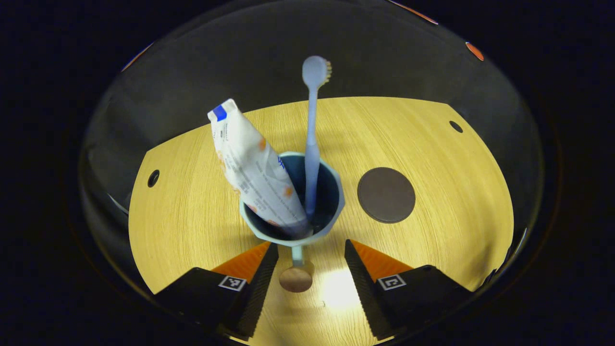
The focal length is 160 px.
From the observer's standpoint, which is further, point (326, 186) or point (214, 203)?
point (214, 203)

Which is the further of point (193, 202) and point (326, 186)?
point (193, 202)

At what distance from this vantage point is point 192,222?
197 mm

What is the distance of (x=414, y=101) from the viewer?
0.338 metres

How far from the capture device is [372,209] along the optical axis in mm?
197

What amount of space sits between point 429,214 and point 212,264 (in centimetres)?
35.3

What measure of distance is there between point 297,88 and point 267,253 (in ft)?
1.115

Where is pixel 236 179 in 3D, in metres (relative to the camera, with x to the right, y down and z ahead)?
(-0.045, 0.004, 0.091)

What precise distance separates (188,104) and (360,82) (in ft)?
1.335

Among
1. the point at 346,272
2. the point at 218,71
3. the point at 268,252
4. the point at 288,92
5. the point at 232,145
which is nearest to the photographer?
the point at 232,145

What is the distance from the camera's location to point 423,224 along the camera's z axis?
7.01 inches

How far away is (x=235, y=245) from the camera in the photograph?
0.595ft

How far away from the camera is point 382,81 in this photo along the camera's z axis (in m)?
0.274

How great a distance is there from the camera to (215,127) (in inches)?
3.19

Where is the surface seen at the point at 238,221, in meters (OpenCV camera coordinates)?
(-0.100, 0.077, 0.201)

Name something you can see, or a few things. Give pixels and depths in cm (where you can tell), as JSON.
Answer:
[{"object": "wooden desktop", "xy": [192, 201], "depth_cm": 21.8}, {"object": "dark round coaster", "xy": [386, 195], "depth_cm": 20.6}, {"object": "light blue toothbrush", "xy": [312, 139]}, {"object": "pale blue-green cup", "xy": [332, 218]}, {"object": "white toothpaste tube", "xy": [250, 163]}]

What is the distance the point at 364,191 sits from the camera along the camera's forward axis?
21.2 centimetres

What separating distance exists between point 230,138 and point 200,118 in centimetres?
34.1
